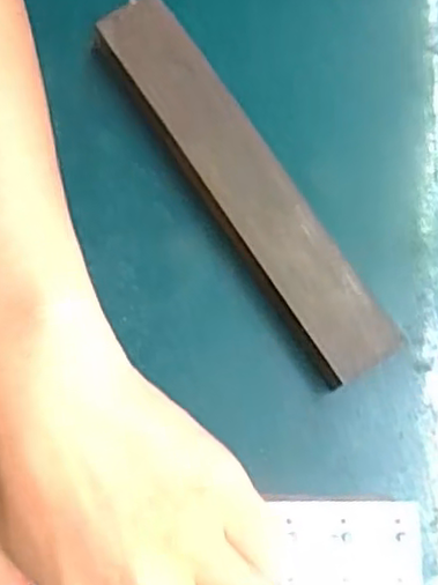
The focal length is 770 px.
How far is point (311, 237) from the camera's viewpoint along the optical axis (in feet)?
1.062

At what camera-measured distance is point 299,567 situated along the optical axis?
292mm

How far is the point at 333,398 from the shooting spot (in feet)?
1.066

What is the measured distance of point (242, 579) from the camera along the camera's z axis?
225 millimetres

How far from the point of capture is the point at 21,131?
0.242 meters

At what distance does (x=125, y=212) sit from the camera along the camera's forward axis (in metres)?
0.348

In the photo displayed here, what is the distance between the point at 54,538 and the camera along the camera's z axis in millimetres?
227

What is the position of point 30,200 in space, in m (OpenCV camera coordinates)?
(-0.059, -0.028, 0.239)

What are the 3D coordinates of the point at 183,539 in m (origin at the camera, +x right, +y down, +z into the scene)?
(-0.011, 0.073, 0.223)

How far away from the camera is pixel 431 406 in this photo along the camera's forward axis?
324mm

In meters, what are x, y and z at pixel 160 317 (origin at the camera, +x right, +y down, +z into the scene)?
(-0.026, 0.011, 0.330)

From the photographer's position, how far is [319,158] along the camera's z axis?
36.1 cm
